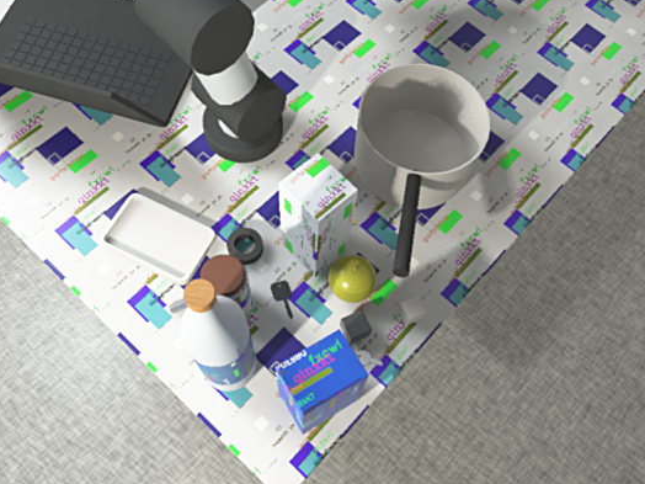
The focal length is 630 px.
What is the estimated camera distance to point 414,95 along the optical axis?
1047 millimetres

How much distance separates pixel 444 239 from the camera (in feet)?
3.238

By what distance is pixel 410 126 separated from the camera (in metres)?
1.067

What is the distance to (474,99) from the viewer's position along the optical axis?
3.203ft

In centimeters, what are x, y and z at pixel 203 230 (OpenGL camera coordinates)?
(-18.2, 1.7, -97.3)

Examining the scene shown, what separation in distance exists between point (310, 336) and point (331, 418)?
0.120m

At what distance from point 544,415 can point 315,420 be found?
1.199 meters

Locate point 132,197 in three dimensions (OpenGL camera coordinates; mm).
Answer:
(-292, 68, -981)

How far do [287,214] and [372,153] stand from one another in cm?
16.7

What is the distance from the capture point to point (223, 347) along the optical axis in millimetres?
702

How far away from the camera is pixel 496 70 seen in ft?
3.701

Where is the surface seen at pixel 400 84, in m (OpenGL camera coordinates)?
(0.127, 0.255, -1.017)

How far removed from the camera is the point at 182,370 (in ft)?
2.919

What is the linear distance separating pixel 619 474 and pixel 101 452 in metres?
1.424

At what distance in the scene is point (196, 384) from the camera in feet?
2.894

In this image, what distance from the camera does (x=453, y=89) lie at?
1.002 m

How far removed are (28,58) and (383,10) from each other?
62.6 centimetres

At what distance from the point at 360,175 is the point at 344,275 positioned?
20.8cm
